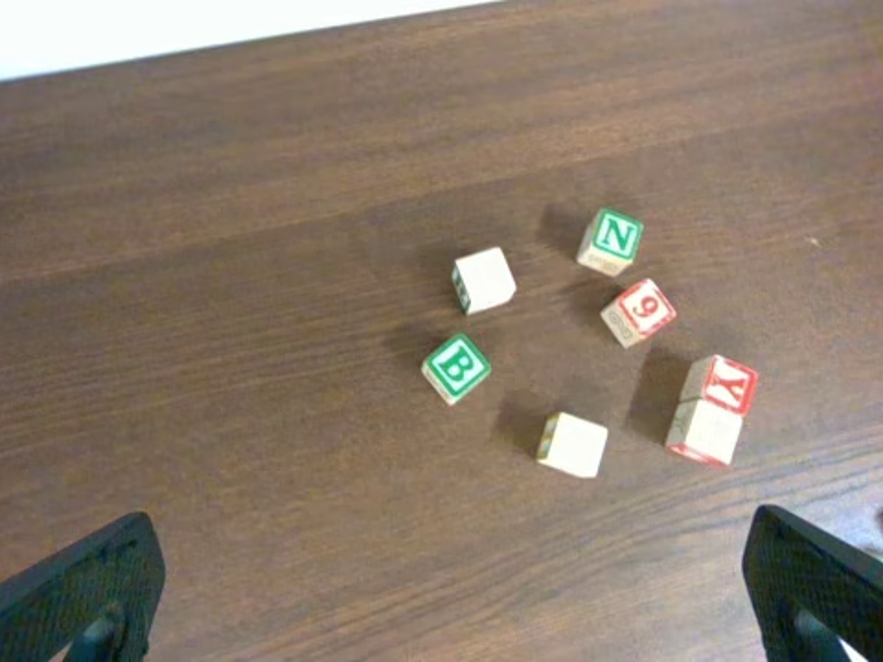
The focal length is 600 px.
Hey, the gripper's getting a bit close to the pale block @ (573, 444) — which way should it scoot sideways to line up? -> right
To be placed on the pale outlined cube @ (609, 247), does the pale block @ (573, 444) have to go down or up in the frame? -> up
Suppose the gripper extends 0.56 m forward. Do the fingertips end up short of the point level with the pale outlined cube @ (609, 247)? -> no
